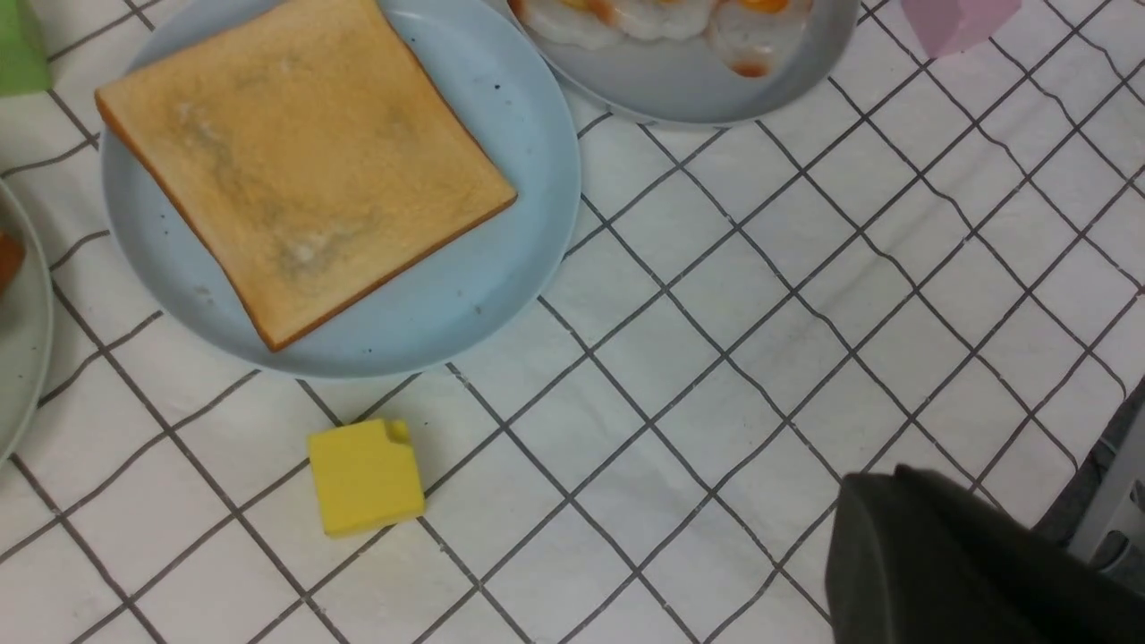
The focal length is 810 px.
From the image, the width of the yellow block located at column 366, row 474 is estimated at 3.5 cm.
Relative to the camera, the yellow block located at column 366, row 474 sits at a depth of 28.5 cm.
